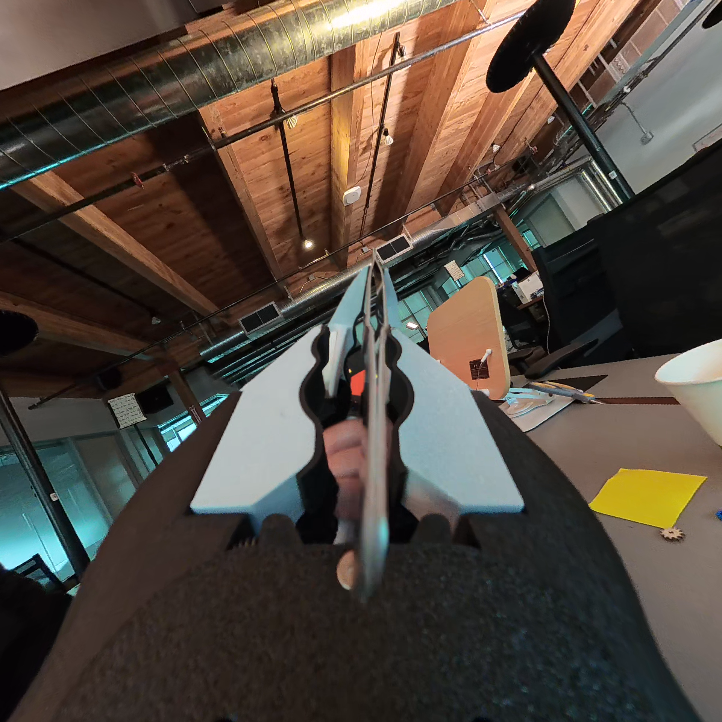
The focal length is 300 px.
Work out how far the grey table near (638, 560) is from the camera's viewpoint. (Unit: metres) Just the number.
0.253
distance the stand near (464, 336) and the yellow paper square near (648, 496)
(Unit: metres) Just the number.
0.406
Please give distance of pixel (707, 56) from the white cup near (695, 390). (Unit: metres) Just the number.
7.626
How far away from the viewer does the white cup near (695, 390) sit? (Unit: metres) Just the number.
0.246
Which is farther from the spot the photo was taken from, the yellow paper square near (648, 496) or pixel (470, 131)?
pixel (470, 131)
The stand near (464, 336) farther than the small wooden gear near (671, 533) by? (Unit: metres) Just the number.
0.398
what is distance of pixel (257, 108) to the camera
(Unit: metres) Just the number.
2.615
